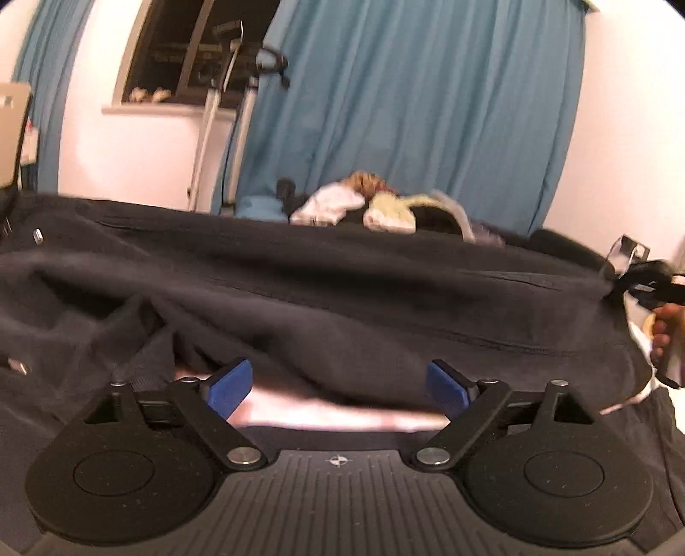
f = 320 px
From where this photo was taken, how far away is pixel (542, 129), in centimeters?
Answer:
Somewhere near 133.6 centimeters.
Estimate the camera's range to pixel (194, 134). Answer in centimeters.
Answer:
116.4 centimeters, roughly.
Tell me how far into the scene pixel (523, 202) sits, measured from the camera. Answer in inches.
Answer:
The camera is 60.4 inches from pixel (523, 202).
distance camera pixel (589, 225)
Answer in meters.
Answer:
Roughly 1.268 meters.
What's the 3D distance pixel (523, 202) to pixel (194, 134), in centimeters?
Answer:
About 168.8 centimeters.
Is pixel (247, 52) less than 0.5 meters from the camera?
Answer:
no
